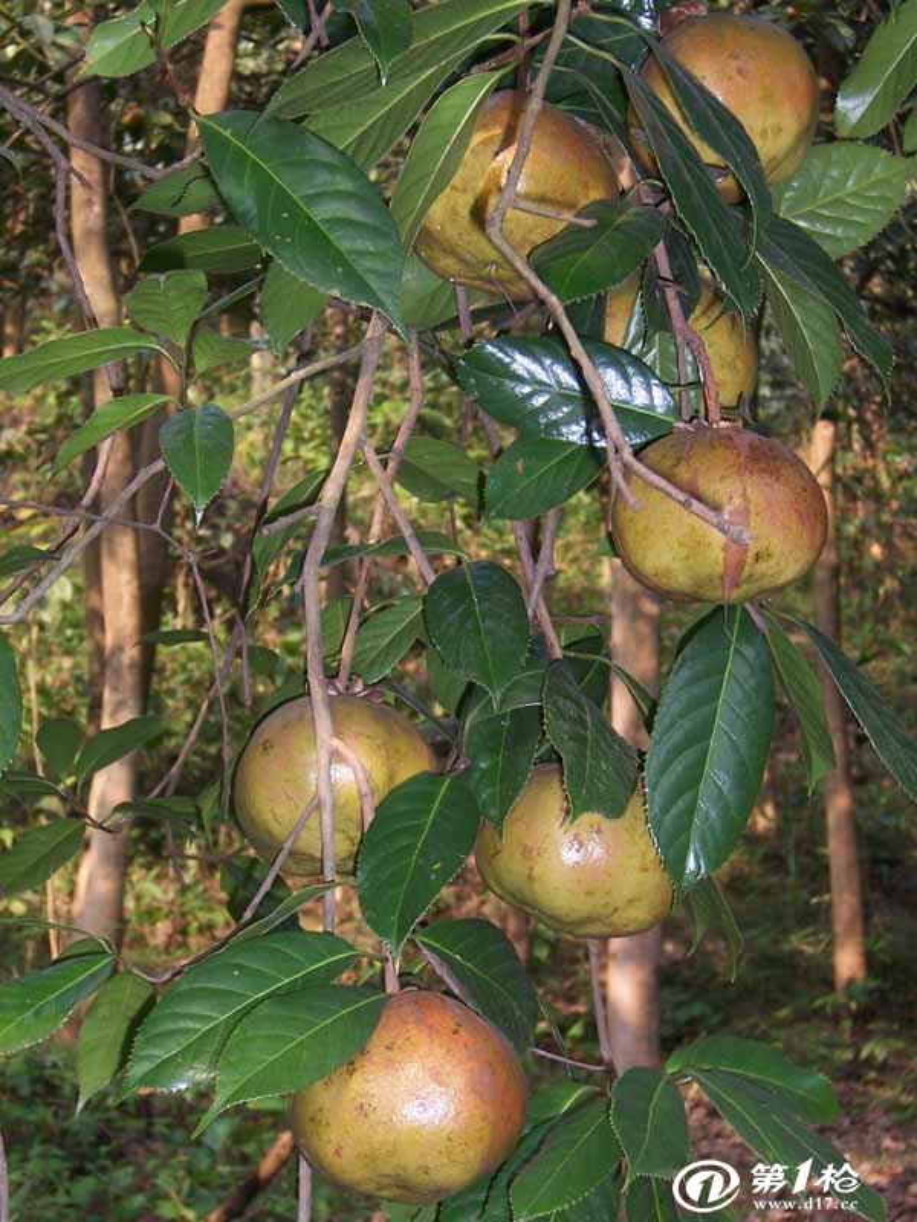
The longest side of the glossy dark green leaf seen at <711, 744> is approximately 4.5 inches.
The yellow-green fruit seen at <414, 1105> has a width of 3.3 inches.
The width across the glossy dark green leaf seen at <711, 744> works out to 1.8 inches.
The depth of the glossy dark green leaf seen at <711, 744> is 35.3 inches.
